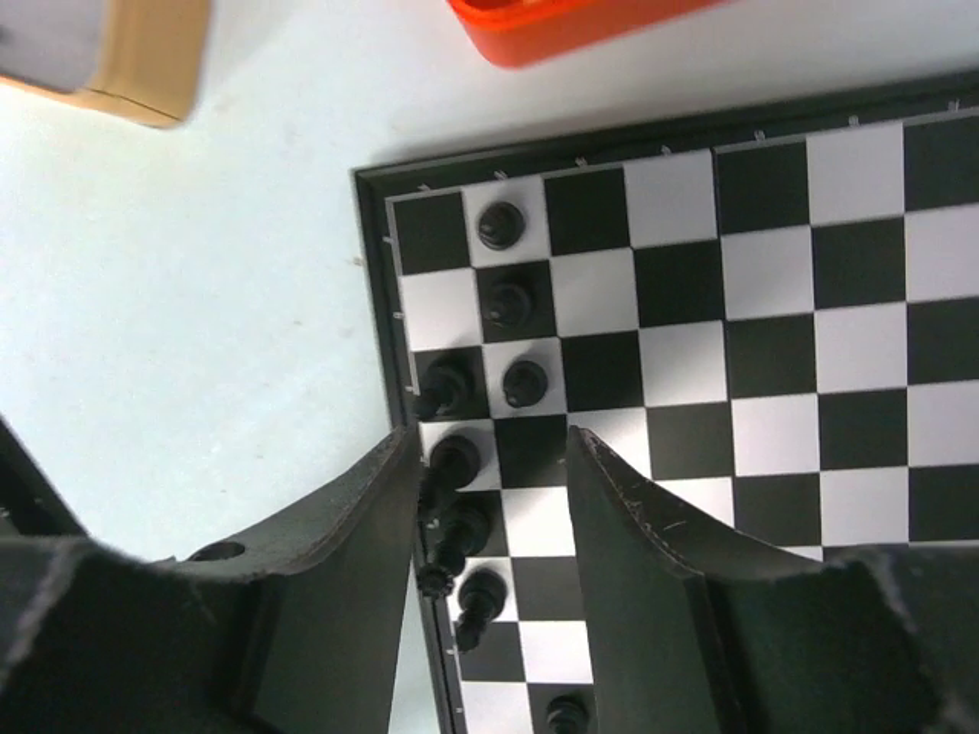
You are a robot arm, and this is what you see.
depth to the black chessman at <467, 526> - 284 mm
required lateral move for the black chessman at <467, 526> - left
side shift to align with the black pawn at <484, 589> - left 5 mm
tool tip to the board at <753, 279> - 159 mm
